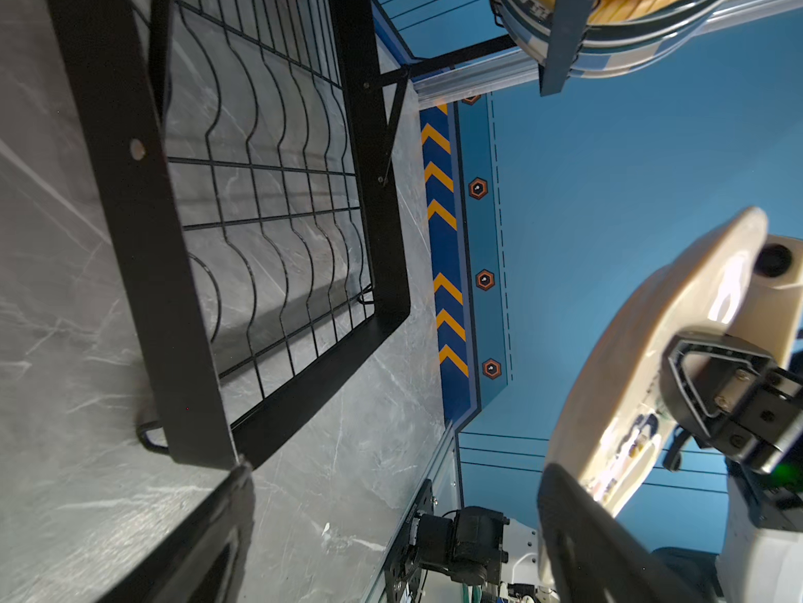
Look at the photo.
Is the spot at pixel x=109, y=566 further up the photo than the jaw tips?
No.

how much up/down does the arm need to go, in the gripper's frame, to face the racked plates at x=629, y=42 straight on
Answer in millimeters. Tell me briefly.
Target offset 119 millimeters up.

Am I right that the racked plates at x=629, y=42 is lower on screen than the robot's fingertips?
No.

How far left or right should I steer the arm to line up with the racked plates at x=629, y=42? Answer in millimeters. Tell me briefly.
145 millimeters to the right, roughly.

